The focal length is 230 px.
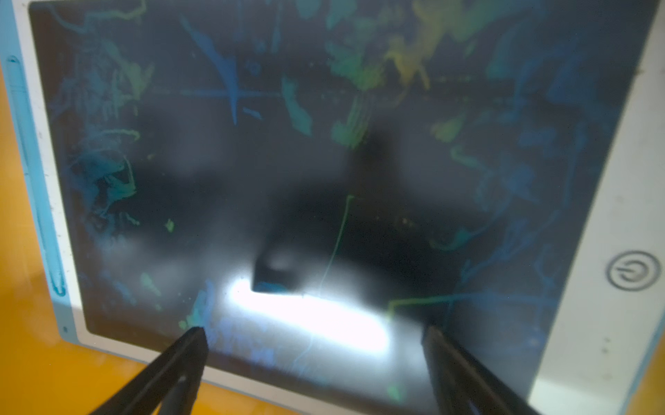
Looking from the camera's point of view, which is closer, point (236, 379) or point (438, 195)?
point (438, 195)

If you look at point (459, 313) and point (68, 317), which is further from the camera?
point (68, 317)

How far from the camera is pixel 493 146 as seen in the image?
0.073 m

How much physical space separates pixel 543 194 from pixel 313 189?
0.074 meters

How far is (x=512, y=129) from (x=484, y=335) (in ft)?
0.220

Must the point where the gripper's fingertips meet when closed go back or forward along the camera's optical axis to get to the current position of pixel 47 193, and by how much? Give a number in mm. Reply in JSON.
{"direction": "forward", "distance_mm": 22}

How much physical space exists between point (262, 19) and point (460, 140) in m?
0.076

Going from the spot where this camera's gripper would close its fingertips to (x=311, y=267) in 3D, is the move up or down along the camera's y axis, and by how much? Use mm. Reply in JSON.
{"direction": "up", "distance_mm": 28}

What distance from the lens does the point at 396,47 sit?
74 millimetres

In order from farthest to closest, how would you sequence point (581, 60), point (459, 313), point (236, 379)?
point (236, 379) → point (459, 313) → point (581, 60)

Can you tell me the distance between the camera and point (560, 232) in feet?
0.242

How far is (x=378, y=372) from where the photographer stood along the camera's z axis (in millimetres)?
97

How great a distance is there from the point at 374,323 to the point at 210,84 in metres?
0.107

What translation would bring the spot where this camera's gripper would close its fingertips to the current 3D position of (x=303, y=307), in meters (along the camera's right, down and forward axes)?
(-0.007, -0.011, 0.004)

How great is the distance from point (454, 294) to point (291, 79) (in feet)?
0.304

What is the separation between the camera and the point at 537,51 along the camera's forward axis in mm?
67

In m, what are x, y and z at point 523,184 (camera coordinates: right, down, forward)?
(0.065, -0.007, 0.074)

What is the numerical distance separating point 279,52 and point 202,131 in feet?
0.135

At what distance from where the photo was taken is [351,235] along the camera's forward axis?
0.088 meters

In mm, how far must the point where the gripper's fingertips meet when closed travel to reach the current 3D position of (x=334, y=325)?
8

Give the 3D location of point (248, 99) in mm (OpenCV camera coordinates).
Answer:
(-26, -37, 87)

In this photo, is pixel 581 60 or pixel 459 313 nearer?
pixel 581 60

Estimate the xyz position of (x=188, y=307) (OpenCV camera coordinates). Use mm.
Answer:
(-62, 45, 112)

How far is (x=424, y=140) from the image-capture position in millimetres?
77

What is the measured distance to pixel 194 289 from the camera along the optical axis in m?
0.109

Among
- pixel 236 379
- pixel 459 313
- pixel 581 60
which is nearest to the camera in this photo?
pixel 581 60

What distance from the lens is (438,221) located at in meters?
0.081
